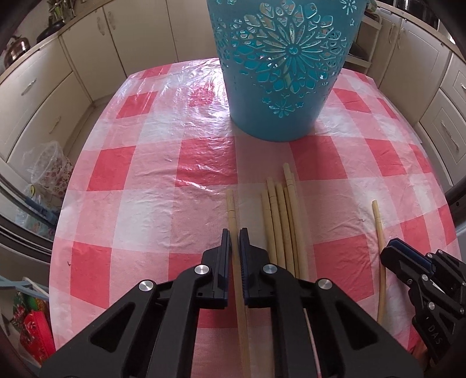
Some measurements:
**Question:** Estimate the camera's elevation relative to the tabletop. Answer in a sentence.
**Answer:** It's 130 millimetres up.

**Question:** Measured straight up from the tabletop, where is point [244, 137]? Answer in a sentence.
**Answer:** It's 0 millimetres up.

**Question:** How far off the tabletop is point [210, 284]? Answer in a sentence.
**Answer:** Its height is 46 millimetres.

